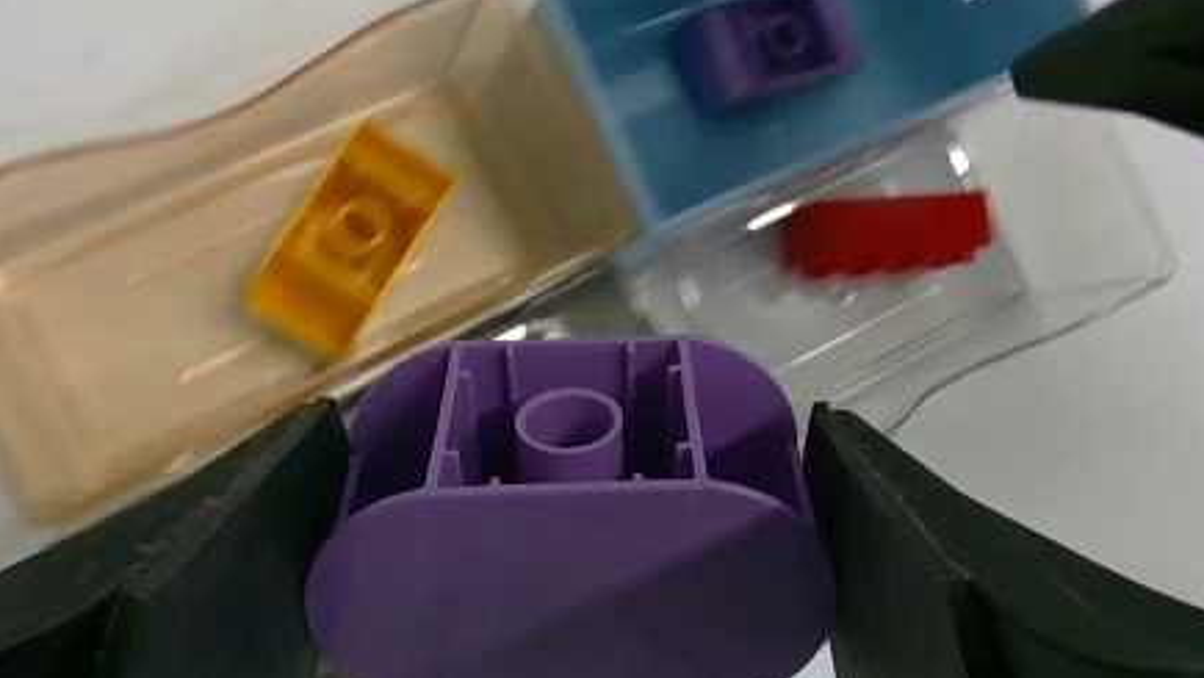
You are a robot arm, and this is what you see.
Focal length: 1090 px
### Is the yellow-orange lego block at pixel 327,269 more than 3 in wide from edge to edge?
no

### Given that the purple lego at pixel 579,532 won't move, must the yellow-orange lego block at pixel 327,269 go left or right to reach it?
right

### In image coordinates, is the yellow-orange lego block at pixel 327,269 located right or left of the red lego at pixel 895,233?
left

